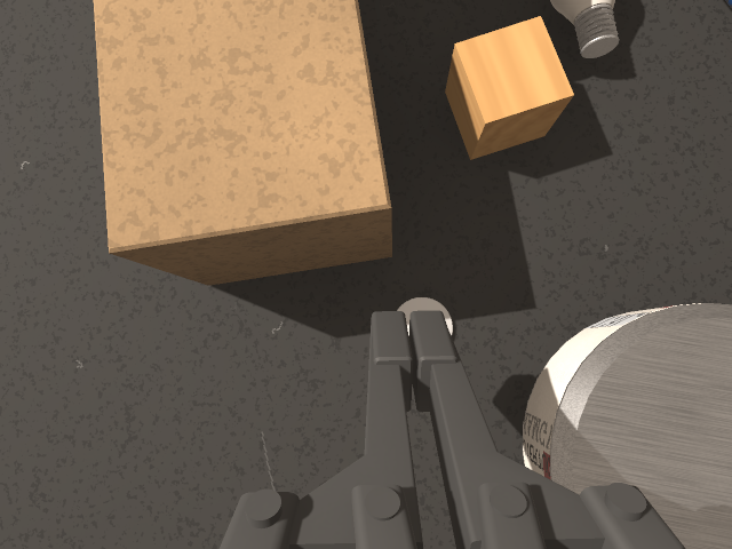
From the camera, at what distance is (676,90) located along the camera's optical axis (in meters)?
0.164

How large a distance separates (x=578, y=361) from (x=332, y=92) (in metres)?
0.093

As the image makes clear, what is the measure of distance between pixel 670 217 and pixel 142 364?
0.186 m

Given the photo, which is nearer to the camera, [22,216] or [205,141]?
[205,141]

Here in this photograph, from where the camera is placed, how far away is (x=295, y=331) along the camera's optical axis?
0.159m

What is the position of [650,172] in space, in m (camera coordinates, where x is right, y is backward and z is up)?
(0.097, -0.160, 0.035)

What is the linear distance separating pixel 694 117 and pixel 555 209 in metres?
0.059

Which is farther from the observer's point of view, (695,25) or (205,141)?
(695,25)

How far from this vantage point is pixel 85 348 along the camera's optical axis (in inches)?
6.38

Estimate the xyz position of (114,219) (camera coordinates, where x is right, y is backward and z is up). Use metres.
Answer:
(-0.057, -0.106, 0.013)

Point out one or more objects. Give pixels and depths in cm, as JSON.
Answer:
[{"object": "cube", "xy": [506, 87], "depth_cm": 13.9}, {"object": "box", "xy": [239, 137], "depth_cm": 10.7}, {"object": "can", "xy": [644, 415], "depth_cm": 11.5}]

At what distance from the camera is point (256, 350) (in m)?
0.159

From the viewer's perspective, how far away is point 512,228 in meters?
0.160

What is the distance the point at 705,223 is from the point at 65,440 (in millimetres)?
226

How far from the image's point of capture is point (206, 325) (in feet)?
0.528

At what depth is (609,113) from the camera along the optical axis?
6.45 inches

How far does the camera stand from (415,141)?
0.166 m

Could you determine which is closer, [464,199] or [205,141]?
[205,141]
